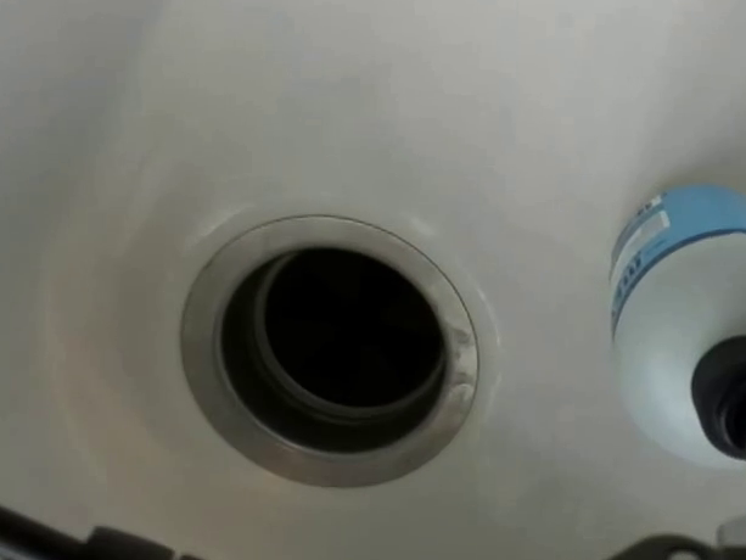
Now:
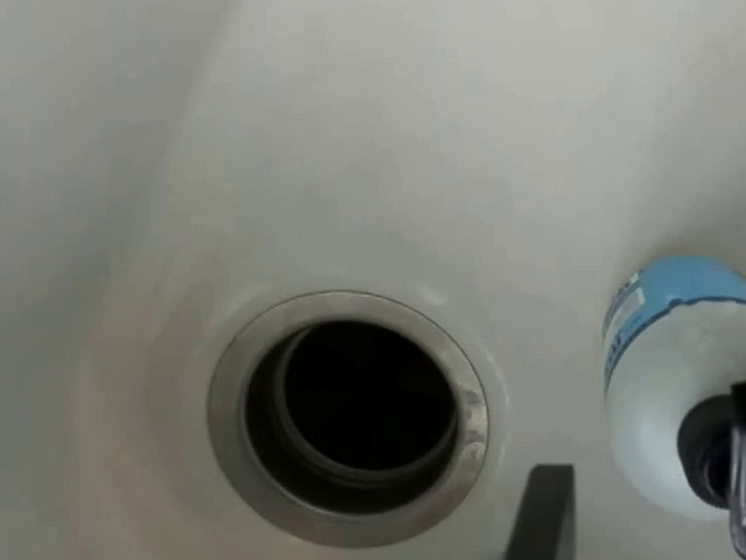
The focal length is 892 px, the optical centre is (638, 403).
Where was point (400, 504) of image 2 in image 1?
[383, 444]
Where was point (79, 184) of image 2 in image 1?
[42, 83]
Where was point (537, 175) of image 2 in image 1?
[541, 100]
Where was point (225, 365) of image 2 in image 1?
[200, 289]
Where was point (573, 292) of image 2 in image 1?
[575, 229]
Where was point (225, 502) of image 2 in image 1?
[198, 433]
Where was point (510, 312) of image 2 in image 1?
[506, 247]
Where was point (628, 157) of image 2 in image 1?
[640, 85]
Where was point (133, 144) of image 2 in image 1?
[101, 41]
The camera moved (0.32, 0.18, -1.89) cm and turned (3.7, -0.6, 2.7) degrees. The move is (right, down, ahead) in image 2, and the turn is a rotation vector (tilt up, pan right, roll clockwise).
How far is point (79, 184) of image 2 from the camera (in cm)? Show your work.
Same point in image 1: (42, 83)
Lens distortion: small
Corrected for the turn = (42, 83) rotated by (-3.7, 0.6, -2.7) degrees = (54, 176)
Parallax in x = 54 − 79 = -25 px
Pixels from centre = 54 − 638 = -584 px
Depth = (focal length × move right − pixels from centre × move ahead) ÷ parallax = (892 × 0.32 − (-584) × (-1.89)) ÷ (-25) = (285.44 − 1103.76) ÷ (-25) = -818.32 ÷ (-25) = 32.7 cm
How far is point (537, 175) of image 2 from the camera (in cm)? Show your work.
Same point in image 1: (541, 100)
Lens distortion: small
Corrected for the turn = (541, 100) rotated by (-3.7, 0.6, -2.7) degrees = (540, 168)
Parallax in y = 168 − 175 = -7 px, too small to triangulate
Depth by eye ≈ 34.3 cm
